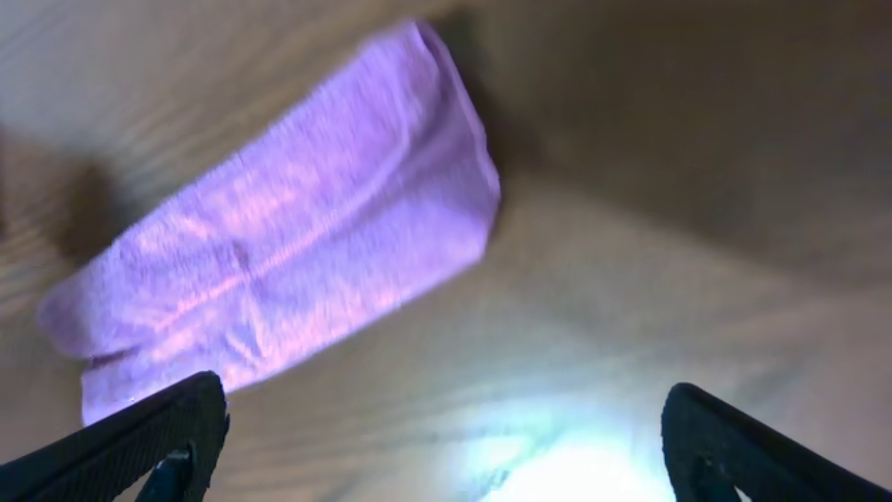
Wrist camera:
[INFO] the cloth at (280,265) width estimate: 0.102 m
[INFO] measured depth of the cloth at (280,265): 0.223 m
